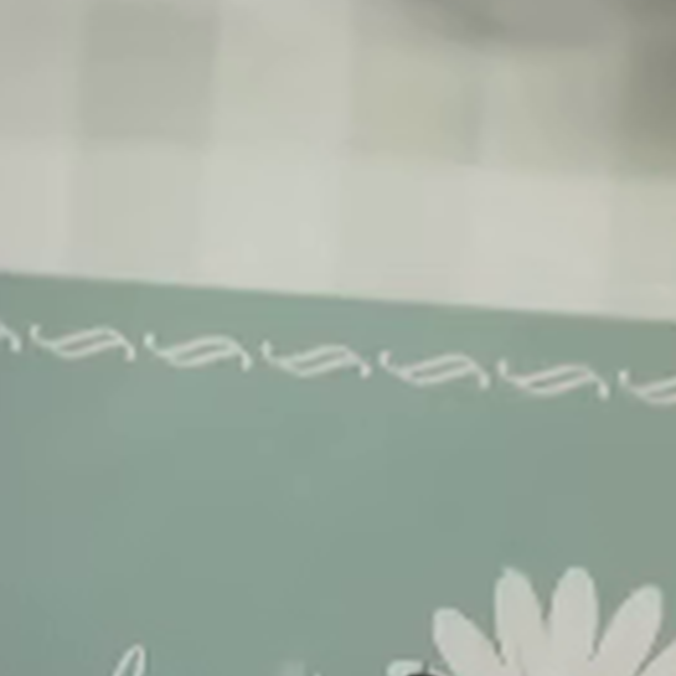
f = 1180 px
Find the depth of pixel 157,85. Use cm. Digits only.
37.4
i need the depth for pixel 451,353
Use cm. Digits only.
37.3
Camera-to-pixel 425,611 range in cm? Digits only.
36.3
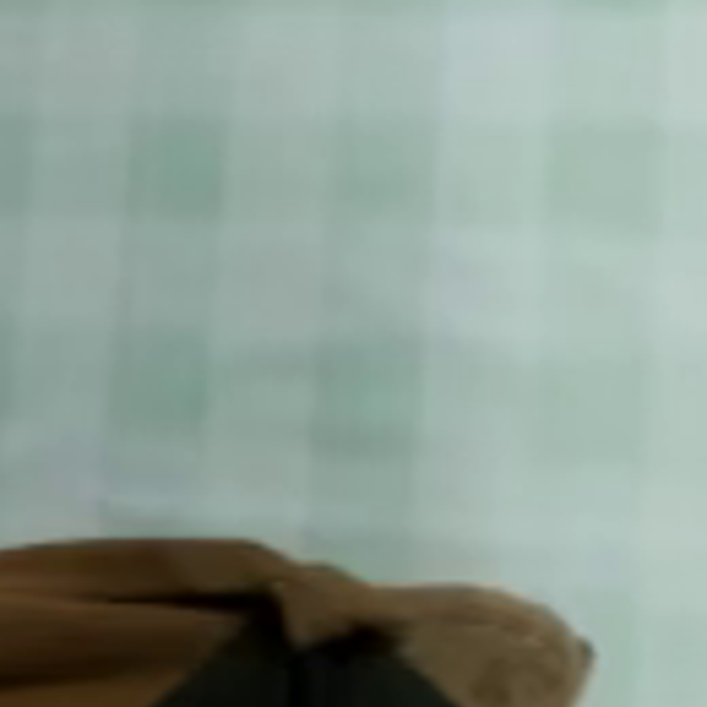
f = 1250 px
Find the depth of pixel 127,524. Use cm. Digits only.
47.4
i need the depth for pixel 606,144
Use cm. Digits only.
48.4
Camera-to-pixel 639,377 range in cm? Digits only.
46.4
